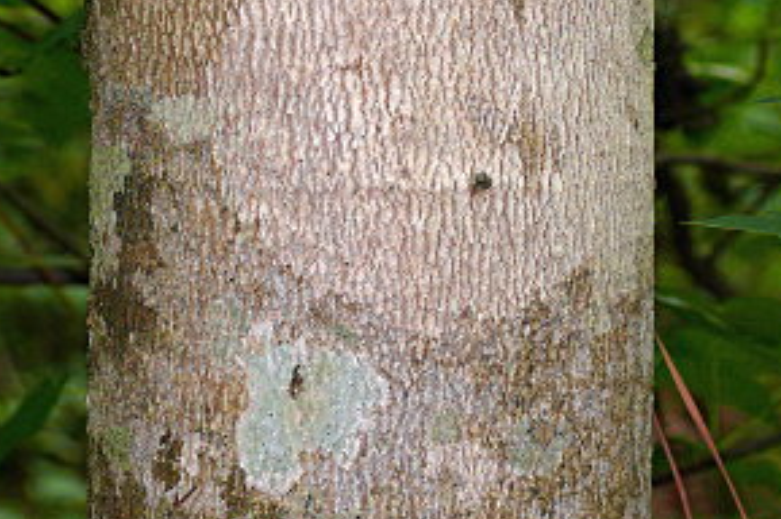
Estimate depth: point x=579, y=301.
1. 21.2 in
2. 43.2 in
1
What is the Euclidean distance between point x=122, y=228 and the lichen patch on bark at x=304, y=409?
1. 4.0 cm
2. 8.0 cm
2
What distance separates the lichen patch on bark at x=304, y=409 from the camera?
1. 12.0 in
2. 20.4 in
2
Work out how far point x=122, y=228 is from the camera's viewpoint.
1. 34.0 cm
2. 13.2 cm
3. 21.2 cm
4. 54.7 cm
4
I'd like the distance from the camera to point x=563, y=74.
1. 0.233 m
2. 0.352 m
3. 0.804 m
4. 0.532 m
4
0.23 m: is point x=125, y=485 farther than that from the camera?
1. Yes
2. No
1
